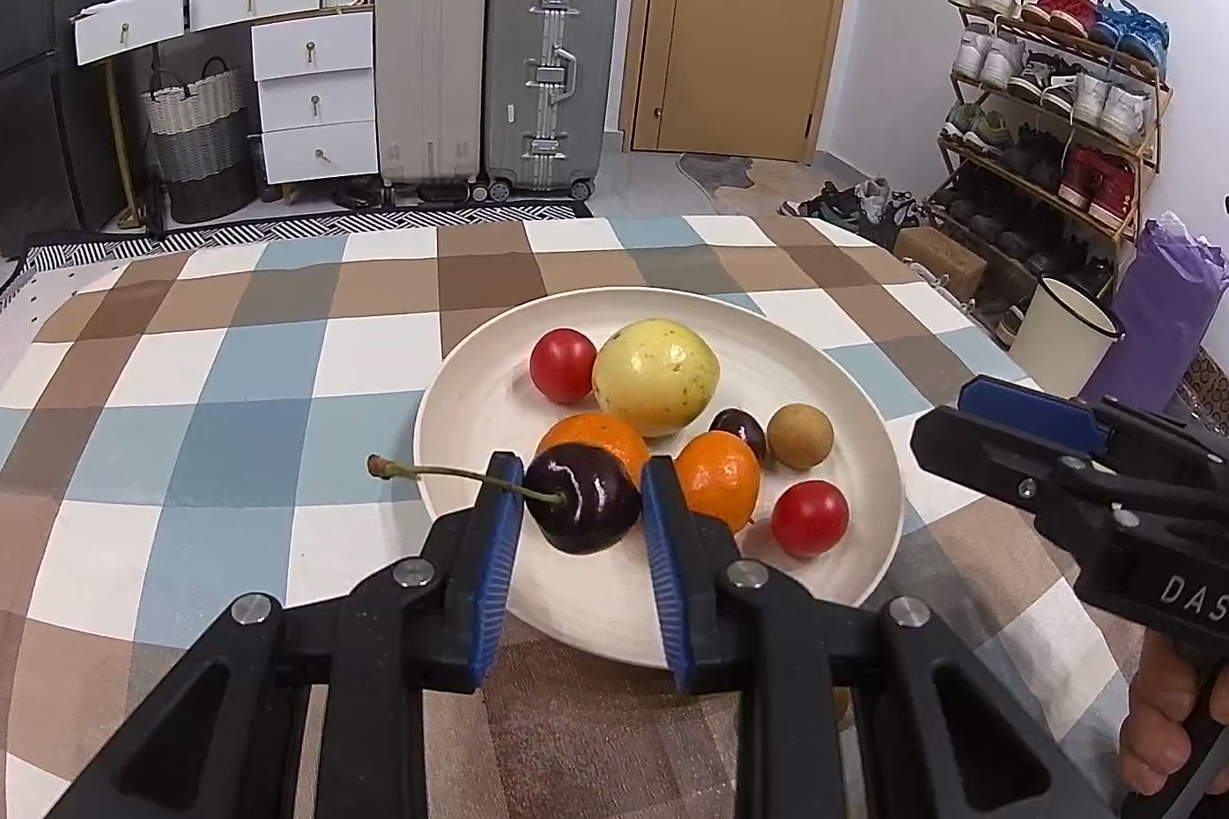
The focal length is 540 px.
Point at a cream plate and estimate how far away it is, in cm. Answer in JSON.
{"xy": [482, 402], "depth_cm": 26.4}
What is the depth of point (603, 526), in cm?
12.7
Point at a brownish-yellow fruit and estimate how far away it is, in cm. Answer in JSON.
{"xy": [800, 431], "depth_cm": 23.2}
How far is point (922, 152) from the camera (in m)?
1.830
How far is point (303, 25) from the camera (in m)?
1.261
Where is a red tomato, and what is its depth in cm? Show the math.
Pixel: (560, 363)
Endpoints: (556, 402), (567, 328)
Size in pixels = √((567 − 556)² + (402 − 328)²) = 75 px
True size ≈ 3.7 cm
Distance from the camera = focal length × true size / size in pixels = 540 × 3.7 / 75 = 26.6 cm
